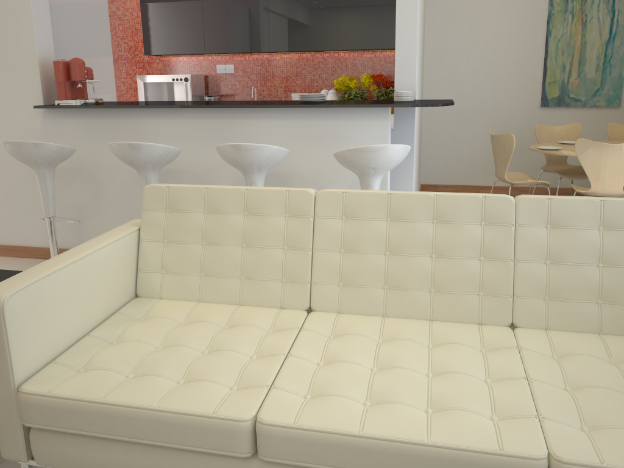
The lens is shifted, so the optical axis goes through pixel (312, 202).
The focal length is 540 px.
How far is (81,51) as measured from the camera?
469 centimetres

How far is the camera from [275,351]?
74.6 inches

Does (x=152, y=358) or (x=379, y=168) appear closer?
(x=152, y=358)

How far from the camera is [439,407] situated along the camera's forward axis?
1.58 meters

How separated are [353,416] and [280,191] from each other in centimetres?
101

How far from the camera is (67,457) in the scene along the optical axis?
1698 millimetres

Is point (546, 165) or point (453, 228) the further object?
point (546, 165)

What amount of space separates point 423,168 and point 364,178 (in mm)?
3576

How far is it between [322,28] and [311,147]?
2.97 m

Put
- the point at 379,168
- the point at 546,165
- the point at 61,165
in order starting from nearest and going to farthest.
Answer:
the point at 379,168 → the point at 61,165 → the point at 546,165

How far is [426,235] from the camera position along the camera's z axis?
2119 mm

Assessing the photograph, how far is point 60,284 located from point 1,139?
283 cm

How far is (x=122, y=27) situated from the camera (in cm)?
703

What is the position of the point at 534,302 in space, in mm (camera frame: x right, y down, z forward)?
(833, 377, 2024)

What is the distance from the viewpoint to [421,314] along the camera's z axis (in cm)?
210

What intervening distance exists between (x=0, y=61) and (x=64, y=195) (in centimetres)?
108

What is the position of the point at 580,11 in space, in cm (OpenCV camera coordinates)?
(290, -206, 583)

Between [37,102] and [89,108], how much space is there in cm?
52

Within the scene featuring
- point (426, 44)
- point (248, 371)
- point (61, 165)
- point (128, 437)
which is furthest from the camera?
point (426, 44)

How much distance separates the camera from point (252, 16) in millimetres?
6281

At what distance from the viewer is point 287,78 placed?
6706mm

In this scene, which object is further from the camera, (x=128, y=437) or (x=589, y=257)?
(x=589, y=257)

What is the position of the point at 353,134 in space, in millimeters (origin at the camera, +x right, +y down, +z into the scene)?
(271, -447, 3556)
